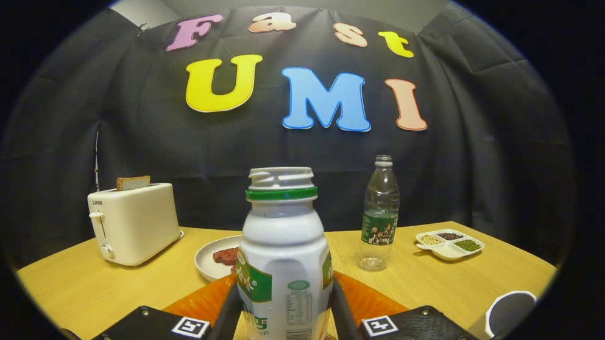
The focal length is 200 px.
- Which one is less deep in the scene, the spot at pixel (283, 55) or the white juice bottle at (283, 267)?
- The white juice bottle at (283, 267)
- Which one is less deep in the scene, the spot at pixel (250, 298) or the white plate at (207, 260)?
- The spot at pixel (250, 298)
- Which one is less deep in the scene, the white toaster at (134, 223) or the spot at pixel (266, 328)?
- The spot at pixel (266, 328)
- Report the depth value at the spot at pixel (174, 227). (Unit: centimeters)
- 38.6 centimeters
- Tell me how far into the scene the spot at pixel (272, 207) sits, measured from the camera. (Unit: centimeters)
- 9.0 centimeters
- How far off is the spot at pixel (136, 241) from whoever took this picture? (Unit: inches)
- 9.5 inches
